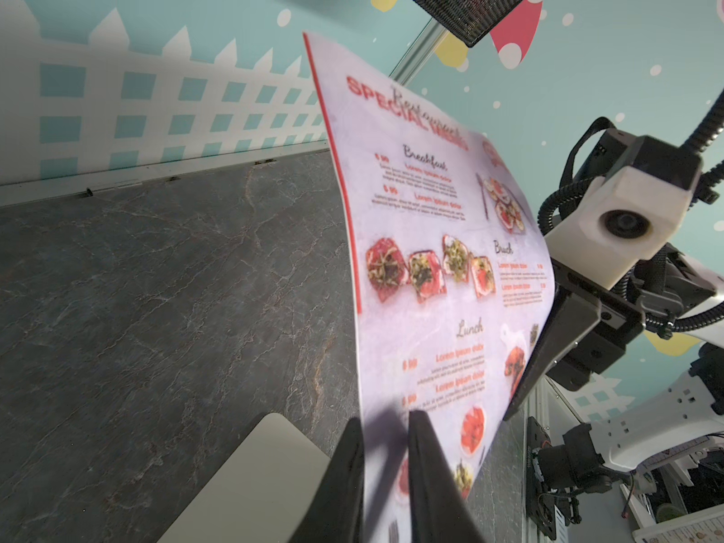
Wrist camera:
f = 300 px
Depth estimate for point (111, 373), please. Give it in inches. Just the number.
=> 10.8
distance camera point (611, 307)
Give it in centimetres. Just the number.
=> 19.1
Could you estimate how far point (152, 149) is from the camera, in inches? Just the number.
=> 15.9
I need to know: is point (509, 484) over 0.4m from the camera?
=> Yes
